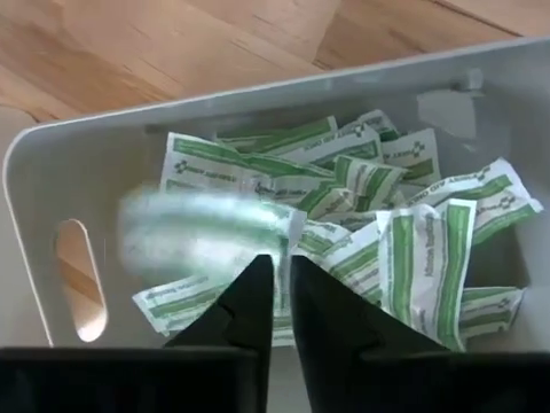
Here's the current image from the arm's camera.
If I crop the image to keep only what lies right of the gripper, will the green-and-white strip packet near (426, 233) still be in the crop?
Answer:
yes
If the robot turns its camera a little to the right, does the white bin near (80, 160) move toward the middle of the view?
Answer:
no
